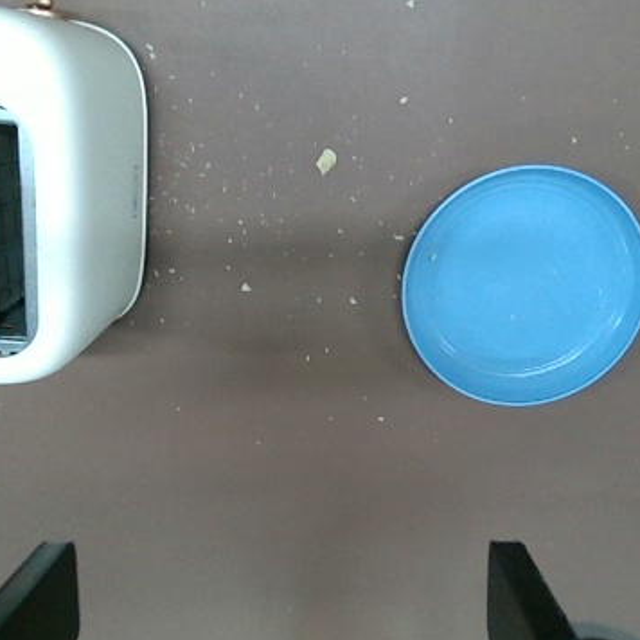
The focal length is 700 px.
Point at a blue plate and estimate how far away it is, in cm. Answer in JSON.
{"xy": [529, 266], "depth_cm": 56.5}
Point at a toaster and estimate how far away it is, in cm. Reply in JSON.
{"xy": [29, 92], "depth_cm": 37.8}
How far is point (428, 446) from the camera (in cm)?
61.4
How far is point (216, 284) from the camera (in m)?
0.57
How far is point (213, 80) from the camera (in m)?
0.53
